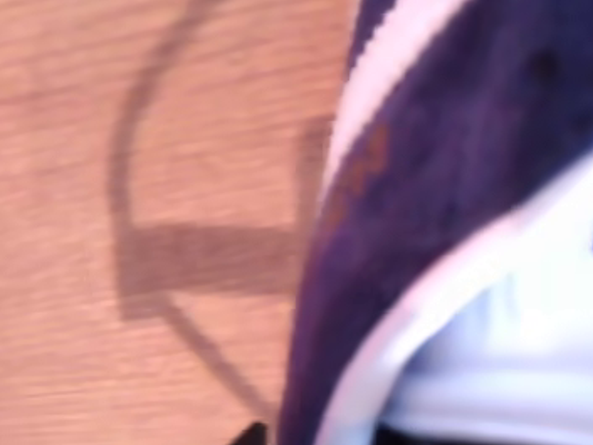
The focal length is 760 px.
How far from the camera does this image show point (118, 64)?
0.15 meters

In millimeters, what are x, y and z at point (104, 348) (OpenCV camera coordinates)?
(-40, 26, 157)

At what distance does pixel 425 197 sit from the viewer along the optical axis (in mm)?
70

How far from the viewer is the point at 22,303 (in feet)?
0.52

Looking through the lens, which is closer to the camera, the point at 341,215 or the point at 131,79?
the point at 341,215

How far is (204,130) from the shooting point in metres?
0.15

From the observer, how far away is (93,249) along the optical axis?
15.3 centimetres

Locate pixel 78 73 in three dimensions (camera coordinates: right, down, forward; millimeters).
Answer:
(-41, -28, 148)

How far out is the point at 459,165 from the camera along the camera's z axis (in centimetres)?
6.7

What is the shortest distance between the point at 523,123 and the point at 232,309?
0.10 m

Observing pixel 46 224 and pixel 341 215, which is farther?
pixel 46 224

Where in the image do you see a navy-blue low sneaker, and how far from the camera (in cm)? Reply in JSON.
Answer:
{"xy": [514, 131], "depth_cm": 6.3}

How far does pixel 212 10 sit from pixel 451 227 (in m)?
0.09

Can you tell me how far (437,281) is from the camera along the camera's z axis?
0.07m

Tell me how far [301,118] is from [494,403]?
87 mm

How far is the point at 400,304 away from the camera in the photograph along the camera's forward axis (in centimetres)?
6.9

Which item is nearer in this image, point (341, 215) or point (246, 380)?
point (341, 215)

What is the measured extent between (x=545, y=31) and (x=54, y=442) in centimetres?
13.7
